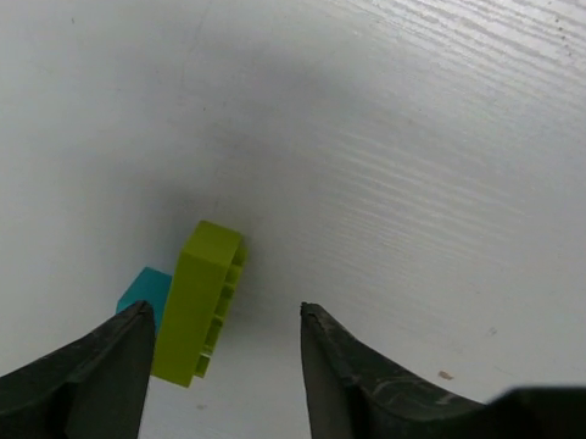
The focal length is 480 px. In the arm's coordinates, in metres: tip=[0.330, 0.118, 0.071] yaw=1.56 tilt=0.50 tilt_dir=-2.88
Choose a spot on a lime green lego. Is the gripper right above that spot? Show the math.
Lime green lego: pixel (207, 273)
Going straight down, the gripper lands at: (253, 241)
Error right in the image ≈ -0.013 m
Error up in the image ≈ -0.002 m
Image right, in the arm's axes = (cos(yaw), sin(yaw)) = (cos(1.56), sin(1.56)) = (0.011, 1.000)
Image up, in the arm's axes = (-sin(yaw), cos(yaw)) = (-1.000, 0.011)
Move = error right · image right + error up · image up = -0.013 · (0.011, 1.000) + (-0.002) · (-1.000, 0.011) = (0.002, -0.013) m
Goal = tip + move = (0.330, 0.118) + (0.002, -0.013) = (0.332, 0.105) m
Distance to move = √(0.002² + (-0.013)²) = 0.013 m
Lined up (within 0.02 m)? 0.013 < 0.02, so yes
